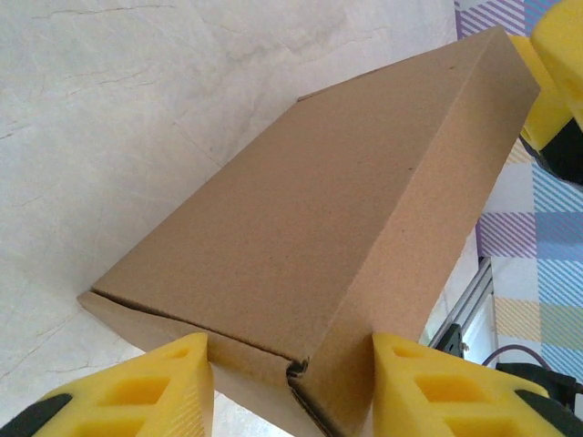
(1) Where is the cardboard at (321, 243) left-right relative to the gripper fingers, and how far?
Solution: 0.9 centimetres right
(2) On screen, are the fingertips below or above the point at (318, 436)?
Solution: above
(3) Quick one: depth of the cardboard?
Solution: around 10.4 centimetres
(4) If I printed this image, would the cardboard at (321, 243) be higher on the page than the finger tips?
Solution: yes
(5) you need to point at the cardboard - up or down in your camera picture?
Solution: up
